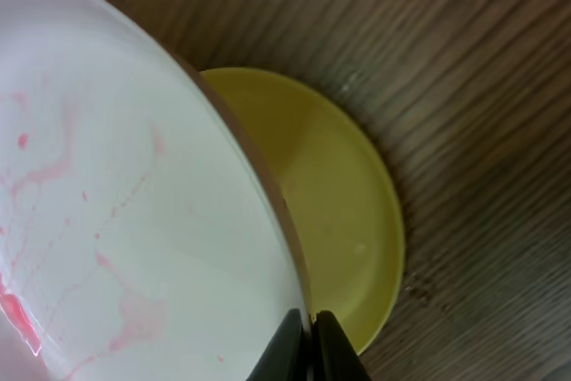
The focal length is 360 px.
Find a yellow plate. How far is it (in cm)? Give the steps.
Position in the image: (320, 156)
Endpoints: (272, 73), (384, 320)
Apparent size = √((384 - 272)² + (320 - 73)²) = 271 px
Real size ≈ 13.9 cm
Distance = focal length · real size / apparent size = 360 · 13.9 / 271 = 18.5 cm
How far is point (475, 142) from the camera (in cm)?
16.8
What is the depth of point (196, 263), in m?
0.122
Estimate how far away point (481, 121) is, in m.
0.166
